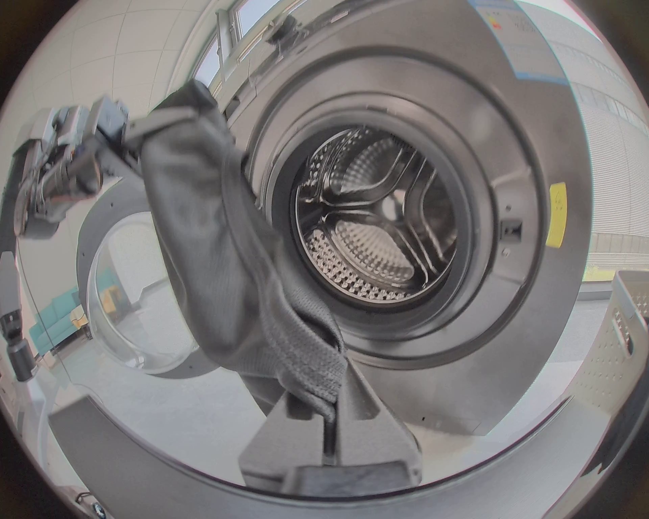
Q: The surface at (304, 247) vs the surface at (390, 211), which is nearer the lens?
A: the surface at (304, 247)
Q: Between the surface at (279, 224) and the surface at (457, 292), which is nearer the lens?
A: the surface at (457, 292)
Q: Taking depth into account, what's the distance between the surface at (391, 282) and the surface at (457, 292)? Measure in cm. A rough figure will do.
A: 38 cm
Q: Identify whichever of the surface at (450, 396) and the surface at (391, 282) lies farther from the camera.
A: the surface at (391, 282)
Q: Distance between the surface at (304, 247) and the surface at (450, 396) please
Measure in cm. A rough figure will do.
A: 42 cm
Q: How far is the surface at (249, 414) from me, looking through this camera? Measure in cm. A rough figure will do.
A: 43 cm
